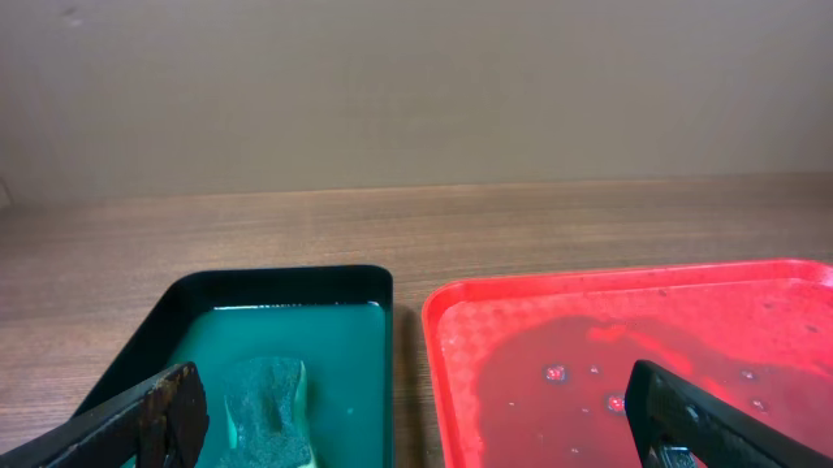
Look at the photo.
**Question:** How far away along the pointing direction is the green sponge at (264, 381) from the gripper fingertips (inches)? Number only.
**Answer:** 5.3

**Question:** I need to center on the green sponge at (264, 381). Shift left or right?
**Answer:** left

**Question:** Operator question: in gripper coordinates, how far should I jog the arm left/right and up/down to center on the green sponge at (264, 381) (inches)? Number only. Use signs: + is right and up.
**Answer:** [-3.9, -5.3]

